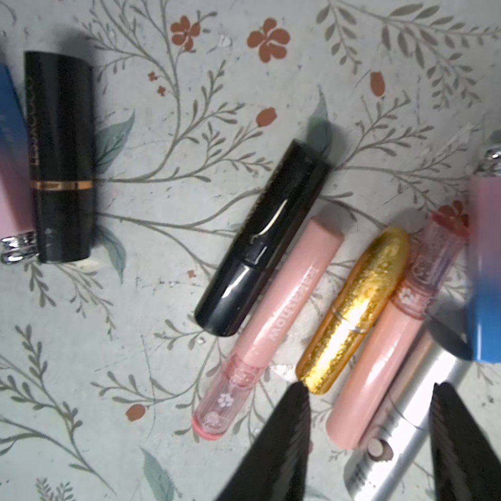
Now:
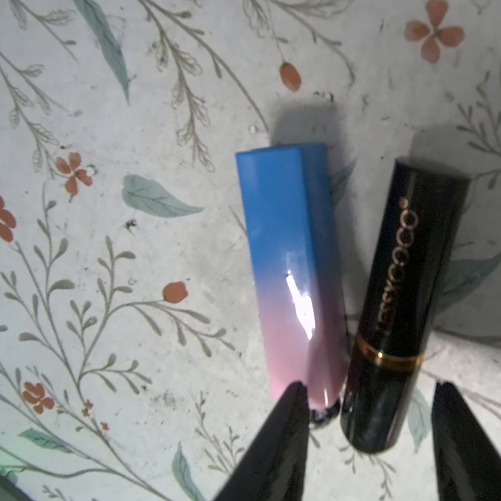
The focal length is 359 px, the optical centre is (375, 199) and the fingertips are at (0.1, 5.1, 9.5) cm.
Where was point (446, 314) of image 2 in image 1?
[112, 168]
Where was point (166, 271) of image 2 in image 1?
out of view
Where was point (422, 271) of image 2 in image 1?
[50, 116]
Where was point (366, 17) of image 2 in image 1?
out of view
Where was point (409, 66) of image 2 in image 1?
[47, 4]
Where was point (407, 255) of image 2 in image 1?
[33, 106]
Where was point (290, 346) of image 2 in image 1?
out of view
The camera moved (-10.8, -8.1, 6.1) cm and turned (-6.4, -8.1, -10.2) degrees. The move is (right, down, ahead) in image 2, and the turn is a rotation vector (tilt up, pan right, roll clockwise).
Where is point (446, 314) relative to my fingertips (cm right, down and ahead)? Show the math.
Match in image 1: (112, 168)
Lens distortion: small
With the camera's turn undone = (112, 168) rotated by (6.4, 8.1, 10.2) degrees = (190, 92)
Disparity in x = 190 - 446 = -256 px
Pixels from centre = 190 - 375 = -185 px
Depth = (focal length * move right - pixels from centre * move ahead) / disparity = (359 * (-10.8) - (-185) * 6.1) / (-256) = (-3877.2 - (-1128.5)) / (-256) = -2748.7 / (-256) = 10.7 cm
Right of the camera ~ 2.1 cm
Down from the camera ~ 3.2 cm
Offset = (right, down, depth) - fingertips = (2.1, 3.2, 10.7) - (0.1, 5.1, 9.5) = (2.0, -1.9, 1.2) cm
Would the fingertips close on that exact spot? no
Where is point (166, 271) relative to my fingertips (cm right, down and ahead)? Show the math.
Match in image 1: out of view, so can't triangulate
Depth by eye ~ 12.6 cm
Right of the camera ~ -7.3 cm
Down from the camera ~ 2.3 cm
Offset = (right, down, depth) - fingertips = (-7.3, 2.3, 12.6) - (0.1, 5.1, 9.5) = (-7.4, -2.8, 3.1) cm
Would the fingertips close on that exact spot? no
